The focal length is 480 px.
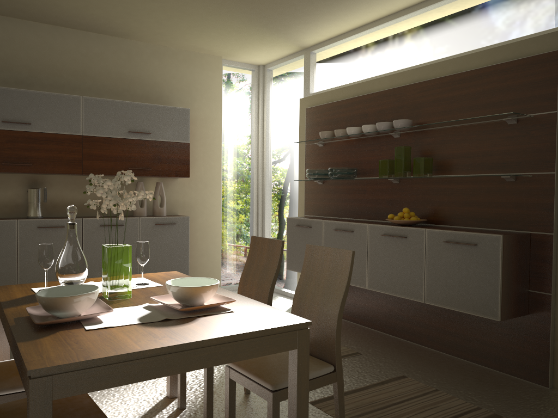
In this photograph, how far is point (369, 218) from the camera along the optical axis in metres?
4.63

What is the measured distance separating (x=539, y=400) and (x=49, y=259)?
301cm

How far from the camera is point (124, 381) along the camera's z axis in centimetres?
151

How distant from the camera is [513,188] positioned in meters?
3.44

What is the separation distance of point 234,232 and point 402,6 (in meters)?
3.38

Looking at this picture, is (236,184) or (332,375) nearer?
(332,375)

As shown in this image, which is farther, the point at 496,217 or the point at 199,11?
the point at 199,11

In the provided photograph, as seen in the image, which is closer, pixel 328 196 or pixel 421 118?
pixel 421 118

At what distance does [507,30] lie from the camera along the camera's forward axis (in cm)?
363

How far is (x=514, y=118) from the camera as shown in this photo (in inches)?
133

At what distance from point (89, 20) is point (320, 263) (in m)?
3.79

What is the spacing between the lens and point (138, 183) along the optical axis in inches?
210

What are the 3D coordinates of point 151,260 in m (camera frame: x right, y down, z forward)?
(-1.40, 0.57, 5.28)

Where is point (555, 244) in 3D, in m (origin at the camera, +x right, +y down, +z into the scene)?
(1.84, 0.23, 3.22)

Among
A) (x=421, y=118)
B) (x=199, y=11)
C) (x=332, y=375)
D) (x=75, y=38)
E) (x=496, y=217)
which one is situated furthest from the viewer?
(x=75, y=38)

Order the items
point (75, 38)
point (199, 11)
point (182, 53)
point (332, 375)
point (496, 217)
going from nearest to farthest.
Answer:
1. point (332, 375)
2. point (496, 217)
3. point (199, 11)
4. point (75, 38)
5. point (182, 53)

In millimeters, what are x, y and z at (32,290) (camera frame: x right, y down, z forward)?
(-1233, 410, 2417)

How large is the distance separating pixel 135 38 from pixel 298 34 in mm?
1820

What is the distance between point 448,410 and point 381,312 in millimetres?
1640

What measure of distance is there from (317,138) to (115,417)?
3470mm

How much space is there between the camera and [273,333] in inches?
71.6

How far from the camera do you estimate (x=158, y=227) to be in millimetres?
5315

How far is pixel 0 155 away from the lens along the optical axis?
4.45 meters
